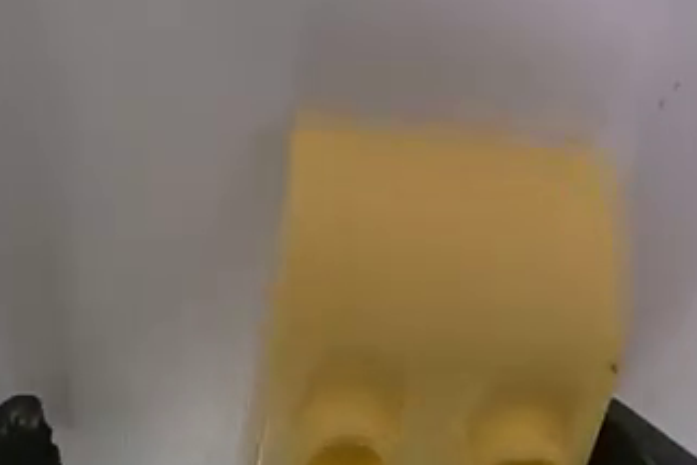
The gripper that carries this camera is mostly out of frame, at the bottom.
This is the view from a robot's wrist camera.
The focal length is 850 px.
Input: For alignment with the block at [444, 337], how much vertical motion in the tool frame does the gripper need? A rough figure will do. Don't use digits.
Output: Twenty-seven millimetres up
Input: Is the block at [444, 337] on the gripper's right or left side?
Output: Right
Input: What's the camera's distance to the block at [444, 337]? A rough figure will do. Don't use digits.
Output: Sixty-nine millimetres
